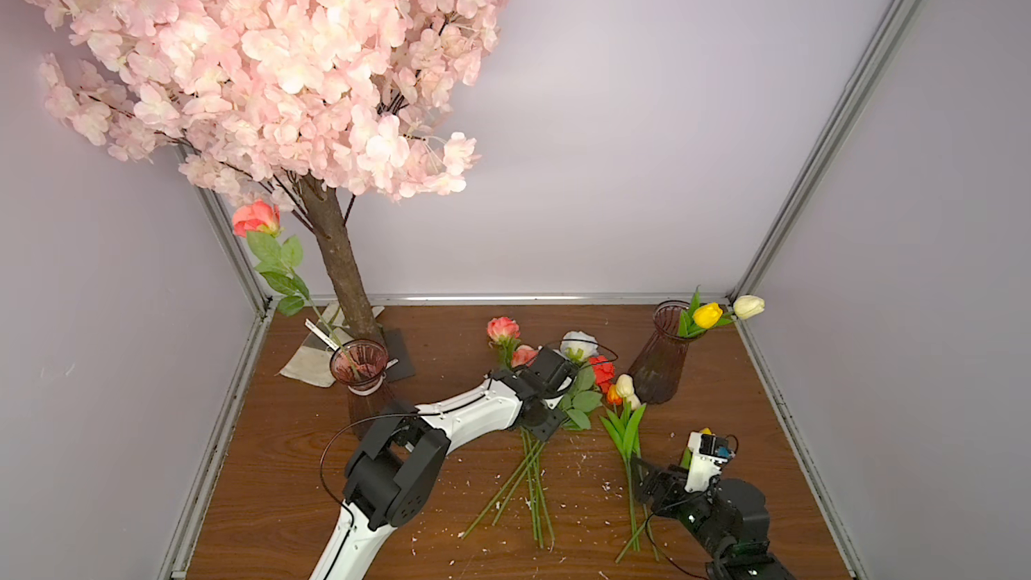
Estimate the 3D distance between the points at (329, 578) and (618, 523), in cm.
50.9
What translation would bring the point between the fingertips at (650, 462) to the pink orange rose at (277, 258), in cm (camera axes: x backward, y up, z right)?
7.1, 33.6, -60.9
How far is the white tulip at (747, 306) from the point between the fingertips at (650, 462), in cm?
30.2
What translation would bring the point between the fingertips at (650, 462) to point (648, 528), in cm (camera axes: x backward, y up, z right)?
-1.3, -11.7, 0.0
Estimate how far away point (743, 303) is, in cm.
82.2
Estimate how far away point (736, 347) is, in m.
1.163
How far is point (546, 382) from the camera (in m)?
0.803
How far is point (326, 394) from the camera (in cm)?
106.3
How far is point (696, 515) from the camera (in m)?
0.726
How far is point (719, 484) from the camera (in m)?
0.673
